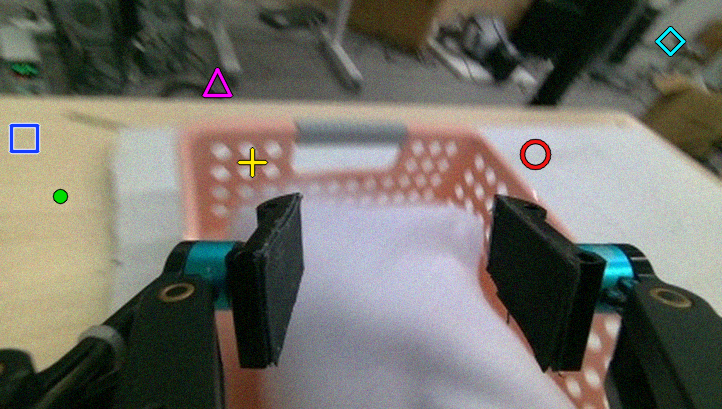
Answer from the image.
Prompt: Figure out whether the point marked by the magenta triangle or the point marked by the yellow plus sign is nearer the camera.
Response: the point marked by the yellow plus sign

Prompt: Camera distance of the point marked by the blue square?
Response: 29.2 cm

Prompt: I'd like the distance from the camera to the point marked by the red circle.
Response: 47.1 cm

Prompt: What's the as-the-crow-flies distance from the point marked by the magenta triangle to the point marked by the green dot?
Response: 139.9 cm

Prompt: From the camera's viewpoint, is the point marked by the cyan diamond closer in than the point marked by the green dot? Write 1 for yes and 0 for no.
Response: 0

